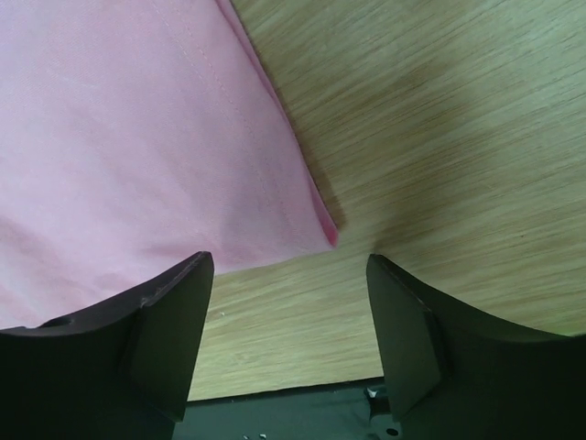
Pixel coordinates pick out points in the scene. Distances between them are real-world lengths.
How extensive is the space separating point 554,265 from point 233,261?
13.2 cm

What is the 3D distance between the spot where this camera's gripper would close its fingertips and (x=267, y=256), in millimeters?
19

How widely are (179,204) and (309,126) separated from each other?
0.242 ft

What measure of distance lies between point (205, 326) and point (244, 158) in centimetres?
11.2

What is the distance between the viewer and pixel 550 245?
0.412 ft

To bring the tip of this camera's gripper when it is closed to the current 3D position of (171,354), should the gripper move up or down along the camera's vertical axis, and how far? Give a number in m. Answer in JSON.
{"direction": "down", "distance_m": 0.020}

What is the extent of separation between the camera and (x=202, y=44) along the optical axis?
0.125 metres

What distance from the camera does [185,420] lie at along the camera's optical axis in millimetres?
271

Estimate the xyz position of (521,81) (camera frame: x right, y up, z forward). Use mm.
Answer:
(67, 41, 104)

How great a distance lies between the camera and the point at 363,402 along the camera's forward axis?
0.196 metres

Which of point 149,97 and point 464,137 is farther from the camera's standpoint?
point 149,97

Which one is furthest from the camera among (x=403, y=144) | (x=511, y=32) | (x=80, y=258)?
(x=80, y=258)

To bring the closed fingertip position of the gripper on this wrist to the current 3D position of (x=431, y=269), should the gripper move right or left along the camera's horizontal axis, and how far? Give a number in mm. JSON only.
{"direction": "right", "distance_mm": 58}

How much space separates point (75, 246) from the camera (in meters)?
0.205

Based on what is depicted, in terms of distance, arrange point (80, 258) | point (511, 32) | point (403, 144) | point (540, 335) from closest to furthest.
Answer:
point (540, 335)
point (511, 32)
point (403, 144)
point (80, 258)

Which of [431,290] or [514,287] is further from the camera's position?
[514,287]

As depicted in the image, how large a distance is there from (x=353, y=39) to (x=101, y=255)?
175 millimetres

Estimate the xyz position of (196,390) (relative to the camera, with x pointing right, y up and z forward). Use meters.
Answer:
(-0.068, -0.119, 0.247)

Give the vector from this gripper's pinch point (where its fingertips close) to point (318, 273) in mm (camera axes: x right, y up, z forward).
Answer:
(14, -6, 14)

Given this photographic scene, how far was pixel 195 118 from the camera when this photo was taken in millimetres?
141

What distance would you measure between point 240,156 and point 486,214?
95 millimetres

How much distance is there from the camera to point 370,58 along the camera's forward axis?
113mm

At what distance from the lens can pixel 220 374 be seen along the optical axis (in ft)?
0.747

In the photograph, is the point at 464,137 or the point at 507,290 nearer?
the point at 464,137

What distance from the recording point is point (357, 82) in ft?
0.387

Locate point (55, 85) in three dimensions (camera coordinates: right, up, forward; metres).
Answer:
(-0.103, 0.058, 0.153)

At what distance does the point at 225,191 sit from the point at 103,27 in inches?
3.00
